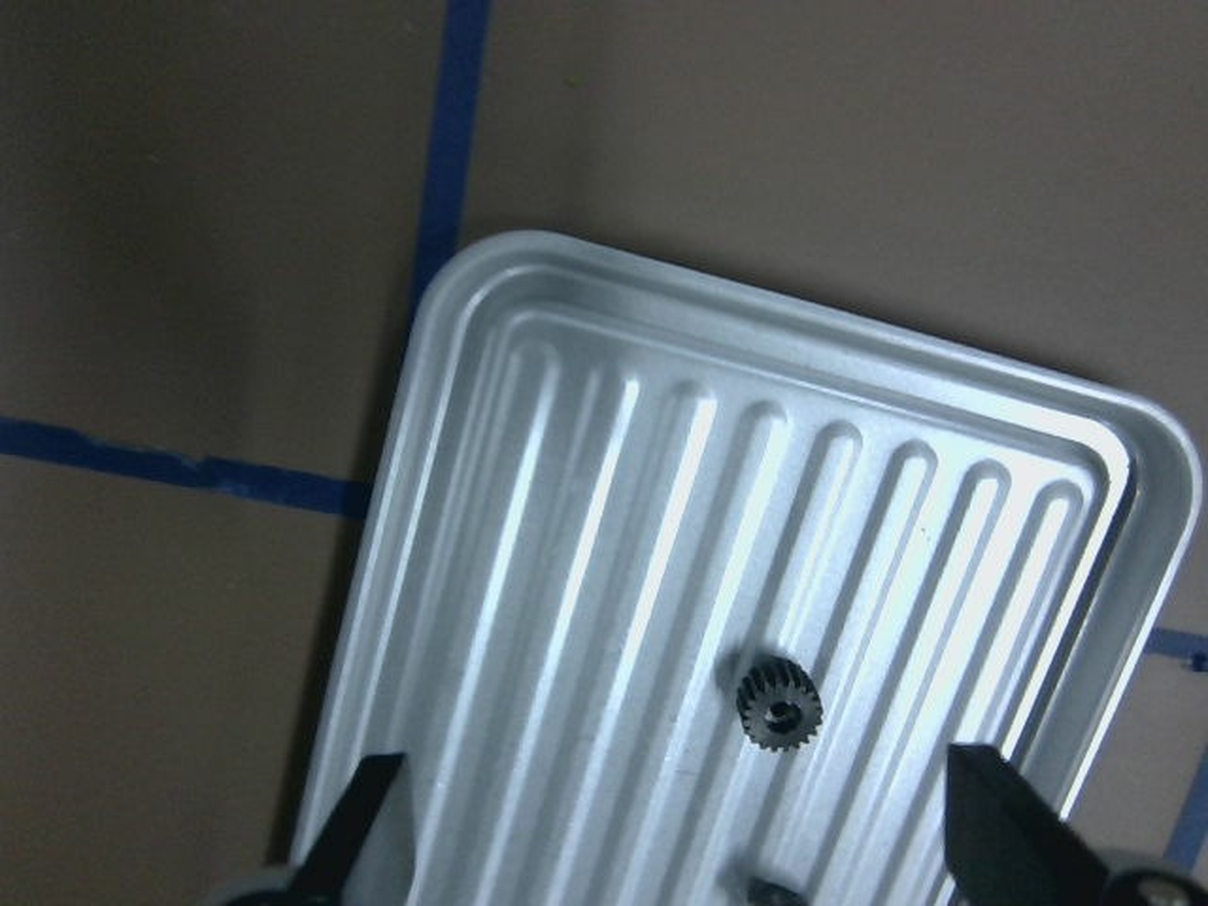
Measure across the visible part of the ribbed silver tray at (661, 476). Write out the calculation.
Actual size: about 19.7 cm
Endpoints: (364, 537), (1101, 735)
Size in the image = sqrt((1101 - 364)^2 + (735 - 537)^2) = 763 px
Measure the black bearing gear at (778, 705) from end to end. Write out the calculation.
Actual size: about 2.3 cm
Endpoints: (757, 663), (798, 746)
Size in the image = sqrt((798 - 757)^2 + (746 - 663)^2) = 93 px
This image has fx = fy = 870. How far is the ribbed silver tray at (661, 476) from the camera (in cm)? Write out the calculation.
Distance from the camera = focal length * actual size / size in the image = 870 * 19.7 / 763 = 22.5 cm
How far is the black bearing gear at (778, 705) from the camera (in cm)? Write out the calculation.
Distance from the camera = focal length * actual size / size in the image = 870 * 2.3 / 93 = 21.5 cm
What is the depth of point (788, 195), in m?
0.21
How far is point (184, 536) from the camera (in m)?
0.22
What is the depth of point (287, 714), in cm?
23.6
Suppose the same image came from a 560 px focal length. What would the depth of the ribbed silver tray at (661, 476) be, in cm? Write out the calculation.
Distance from the camera = focal length * actual size / size in the image = 560 * 19.7 / 763 = 14.5 cm
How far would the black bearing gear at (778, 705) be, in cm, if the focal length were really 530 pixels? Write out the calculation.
Distance from the camera = focal length * actual size / size in the image = 530 * 2.3 / 93 = 13.1 cm
